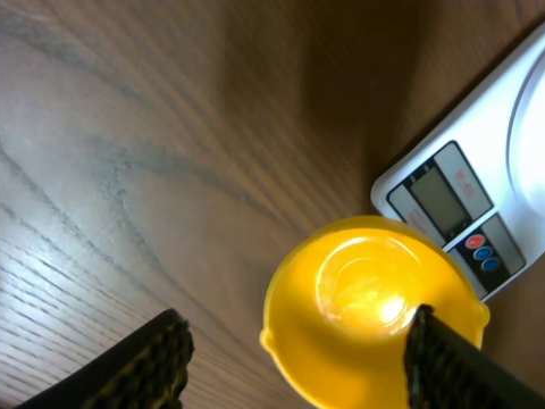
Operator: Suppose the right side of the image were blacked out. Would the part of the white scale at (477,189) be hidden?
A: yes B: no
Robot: A
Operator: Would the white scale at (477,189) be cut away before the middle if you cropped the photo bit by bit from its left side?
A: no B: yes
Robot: A
